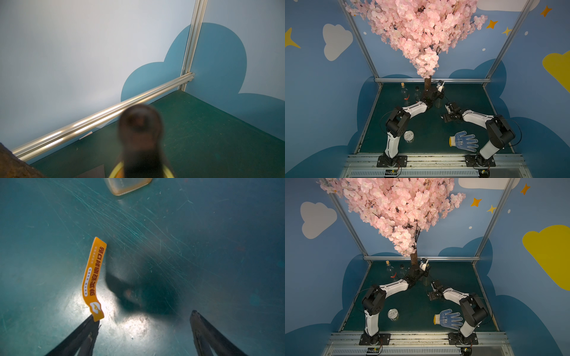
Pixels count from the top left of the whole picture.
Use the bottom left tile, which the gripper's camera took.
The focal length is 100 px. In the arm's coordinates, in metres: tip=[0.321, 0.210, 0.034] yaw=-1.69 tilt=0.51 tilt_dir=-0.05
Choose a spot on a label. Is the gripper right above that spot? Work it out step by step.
Label: at (94, 279)
Where the gripper would land: (143, 308)
Gap right in the image ≈ -0.051 m
Gap up in the image ≈ 0.033 m
Image right, in the arm's axes = (cos(yaw), sin(yaw)) = (cos(-1.69), sin(-1.69)) = (-0.119, -0.993)
Image up, in the arm's axes = (-sin(yaw), cos(yaw)) = (0.993, -0.119)
Move = gap right × image right + gap up × image up = -0.051 × (-0.119, -0.993) + 0.033 × (0.993, -0.119) = (0.039, 0.047) m
Target = tip + move = (0.321, 0.210) + (0.039, 0.047) = (0.360, 0.257) m
Length of the move = √(0.039² + 0.047²) = 0.061 m
Lined up (within 0.02 m)? 0.061 ≥ 0.02, so no
